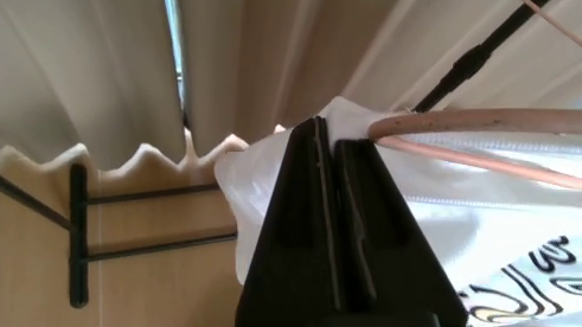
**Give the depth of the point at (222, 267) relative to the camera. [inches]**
44.9

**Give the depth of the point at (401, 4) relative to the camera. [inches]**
27.3

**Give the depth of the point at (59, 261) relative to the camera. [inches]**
42.0

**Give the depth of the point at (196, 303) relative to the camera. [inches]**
43.0

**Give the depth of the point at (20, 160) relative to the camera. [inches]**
44.0

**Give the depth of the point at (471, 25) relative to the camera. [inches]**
30.2

